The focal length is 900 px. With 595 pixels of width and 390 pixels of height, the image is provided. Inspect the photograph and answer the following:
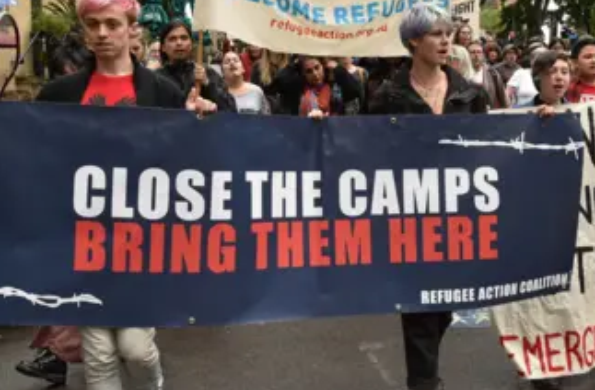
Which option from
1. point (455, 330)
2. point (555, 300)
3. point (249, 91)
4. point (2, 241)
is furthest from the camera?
point (249, 91)

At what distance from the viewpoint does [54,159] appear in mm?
3493

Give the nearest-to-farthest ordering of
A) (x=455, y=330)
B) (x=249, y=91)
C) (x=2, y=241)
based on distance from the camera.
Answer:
(x=2, y=241) → (x=455, y=330) → (x=249, y=91)

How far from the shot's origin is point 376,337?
5300 mm

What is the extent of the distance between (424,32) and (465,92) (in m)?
0.35

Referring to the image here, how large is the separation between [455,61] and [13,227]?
6003mm

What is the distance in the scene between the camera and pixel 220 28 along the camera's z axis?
19.3ft

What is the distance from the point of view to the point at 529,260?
3749mm

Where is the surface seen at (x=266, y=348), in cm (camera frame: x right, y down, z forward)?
(-17, 86, 516)

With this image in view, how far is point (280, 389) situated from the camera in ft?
14.8

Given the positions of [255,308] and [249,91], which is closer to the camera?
[255,308]

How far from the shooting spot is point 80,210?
138 inches

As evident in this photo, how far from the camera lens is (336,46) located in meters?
6.23

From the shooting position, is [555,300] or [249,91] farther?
[249,91]

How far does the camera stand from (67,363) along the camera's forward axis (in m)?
4.81

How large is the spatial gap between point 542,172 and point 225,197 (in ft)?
4.41

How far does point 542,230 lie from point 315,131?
1056 millimetres

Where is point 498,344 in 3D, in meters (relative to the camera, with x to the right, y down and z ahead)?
(1.15, 0.86, 5.10)

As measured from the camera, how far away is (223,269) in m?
3.58

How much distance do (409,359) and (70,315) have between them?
138cm

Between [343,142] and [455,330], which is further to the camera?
[455,330]

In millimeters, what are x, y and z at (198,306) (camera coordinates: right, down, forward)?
(-378, 428, 3569)

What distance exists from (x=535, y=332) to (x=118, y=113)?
7.04 ft
